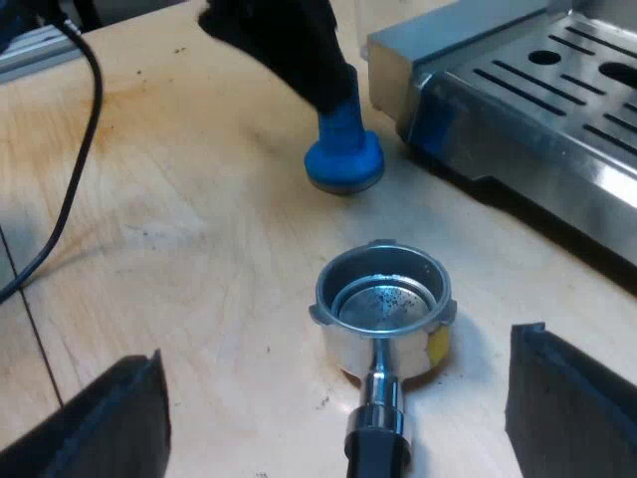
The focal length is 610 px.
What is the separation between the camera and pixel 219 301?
0.325m

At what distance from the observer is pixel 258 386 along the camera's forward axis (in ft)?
0.930

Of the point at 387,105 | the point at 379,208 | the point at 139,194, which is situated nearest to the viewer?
the point at 379,208

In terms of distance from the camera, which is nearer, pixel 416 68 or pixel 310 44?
pixel 310 44

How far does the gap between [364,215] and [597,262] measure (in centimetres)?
12.9

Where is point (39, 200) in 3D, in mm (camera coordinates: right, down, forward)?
(-191, -33, 406)

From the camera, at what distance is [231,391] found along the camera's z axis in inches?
11.15

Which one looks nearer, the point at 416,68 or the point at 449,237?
the point at 449,237

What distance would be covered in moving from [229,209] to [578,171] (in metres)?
0.201

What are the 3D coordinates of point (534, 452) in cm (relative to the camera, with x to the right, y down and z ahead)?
(3.4, 3.3, 10.1)

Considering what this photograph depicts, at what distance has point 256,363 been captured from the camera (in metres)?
0.293

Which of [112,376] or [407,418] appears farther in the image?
[407,418]

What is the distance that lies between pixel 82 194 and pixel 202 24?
194 mm

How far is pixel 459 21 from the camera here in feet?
1.381

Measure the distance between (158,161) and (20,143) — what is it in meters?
0.119

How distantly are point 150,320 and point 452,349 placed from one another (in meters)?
0.155

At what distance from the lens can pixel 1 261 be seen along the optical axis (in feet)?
1.201

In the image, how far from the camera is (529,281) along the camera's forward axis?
1.026 feet

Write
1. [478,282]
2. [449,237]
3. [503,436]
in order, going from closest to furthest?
[503,436]
[478,282]
[449,237]

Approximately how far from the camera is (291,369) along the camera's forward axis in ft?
0.947

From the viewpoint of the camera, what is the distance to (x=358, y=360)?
262 mm

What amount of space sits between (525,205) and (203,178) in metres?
0.205

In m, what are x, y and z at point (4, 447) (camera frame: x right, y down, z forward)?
(-0.145, 0.089, 0.274)
